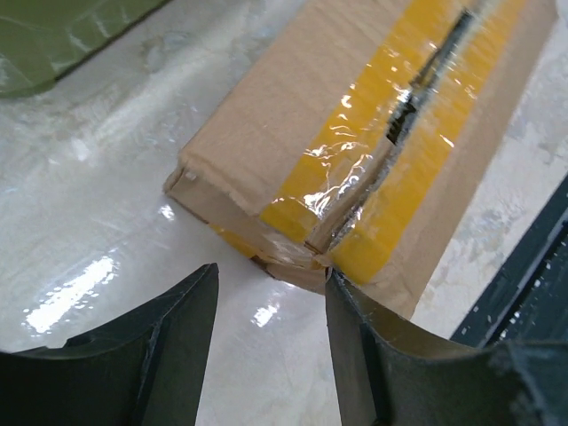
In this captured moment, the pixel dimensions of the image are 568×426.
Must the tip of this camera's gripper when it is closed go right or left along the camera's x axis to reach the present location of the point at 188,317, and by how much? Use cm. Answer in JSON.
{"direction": "left", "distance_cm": 2.1}

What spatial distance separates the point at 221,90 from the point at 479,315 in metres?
0.31

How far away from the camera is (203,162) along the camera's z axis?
0.13 m

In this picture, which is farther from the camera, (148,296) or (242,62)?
(242,62)

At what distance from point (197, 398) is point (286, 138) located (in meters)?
0.10

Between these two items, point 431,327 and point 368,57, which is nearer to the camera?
point 368,57

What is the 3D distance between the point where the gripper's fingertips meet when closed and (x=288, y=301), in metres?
0.13

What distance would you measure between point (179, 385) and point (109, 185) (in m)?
0.19

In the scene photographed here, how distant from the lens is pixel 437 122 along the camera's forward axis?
0.16m

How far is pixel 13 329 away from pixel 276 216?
0.665 feet

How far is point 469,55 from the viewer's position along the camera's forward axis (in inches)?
6.52

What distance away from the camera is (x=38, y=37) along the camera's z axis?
18.2 centimetres

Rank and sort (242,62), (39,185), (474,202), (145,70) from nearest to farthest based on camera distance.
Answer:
(39,185) < (145,70) < (242,62) < (474,202)

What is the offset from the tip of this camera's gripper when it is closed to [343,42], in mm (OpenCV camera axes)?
(32, -101, 3)

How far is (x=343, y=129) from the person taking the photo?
0.473 ft

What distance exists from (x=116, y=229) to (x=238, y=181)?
15.0 cm

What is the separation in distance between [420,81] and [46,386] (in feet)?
0.55

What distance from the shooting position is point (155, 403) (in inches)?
3.03

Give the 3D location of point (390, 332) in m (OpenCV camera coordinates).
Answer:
(0.024, 0.027, 0.080)

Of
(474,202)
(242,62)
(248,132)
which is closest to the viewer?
(248,132)

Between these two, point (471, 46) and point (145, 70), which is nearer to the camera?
point (471, 46)

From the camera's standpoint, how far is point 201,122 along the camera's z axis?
267 millimetres

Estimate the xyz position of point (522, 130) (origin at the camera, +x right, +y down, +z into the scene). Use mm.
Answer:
(248, -92, 365)

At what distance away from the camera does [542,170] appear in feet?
1.21

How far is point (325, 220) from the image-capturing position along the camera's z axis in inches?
5.42

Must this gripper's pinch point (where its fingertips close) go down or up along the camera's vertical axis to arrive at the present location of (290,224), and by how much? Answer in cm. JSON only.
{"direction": "up", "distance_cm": 2.1}

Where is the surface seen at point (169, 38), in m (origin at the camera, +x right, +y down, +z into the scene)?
(-0.094, -0.138, 0.267)
